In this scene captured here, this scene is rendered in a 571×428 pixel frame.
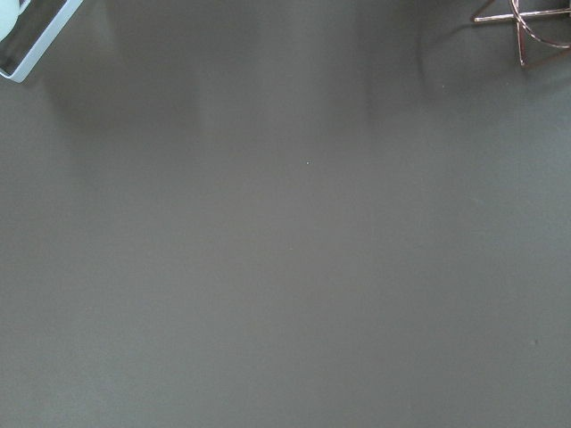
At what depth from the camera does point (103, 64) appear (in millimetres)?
334

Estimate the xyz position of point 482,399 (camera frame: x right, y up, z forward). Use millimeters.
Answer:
(175, -163, 368)

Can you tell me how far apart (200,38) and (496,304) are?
33.7 cm

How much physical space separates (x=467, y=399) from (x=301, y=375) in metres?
0.15

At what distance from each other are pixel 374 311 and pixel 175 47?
0.903 ft

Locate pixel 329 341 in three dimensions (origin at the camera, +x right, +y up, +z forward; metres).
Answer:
(0.038, -0.108, 0.358)

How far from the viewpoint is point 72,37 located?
1.086 ft

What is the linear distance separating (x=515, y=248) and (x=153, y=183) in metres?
0.31

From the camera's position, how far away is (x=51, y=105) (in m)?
0.33

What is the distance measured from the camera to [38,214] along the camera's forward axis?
0.34 metres

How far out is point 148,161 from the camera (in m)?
0.34

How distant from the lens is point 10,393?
0.35m

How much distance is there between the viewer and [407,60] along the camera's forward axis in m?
0.34

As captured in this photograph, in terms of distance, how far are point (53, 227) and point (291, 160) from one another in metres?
0.20

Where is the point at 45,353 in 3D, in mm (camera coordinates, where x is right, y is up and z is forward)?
(-202, -116, 348)

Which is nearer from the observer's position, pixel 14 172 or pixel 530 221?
pixel 14 172

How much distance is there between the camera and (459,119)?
1.147ft

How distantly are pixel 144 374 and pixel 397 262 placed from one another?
9.28 inches

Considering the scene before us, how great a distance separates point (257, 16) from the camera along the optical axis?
0.34m
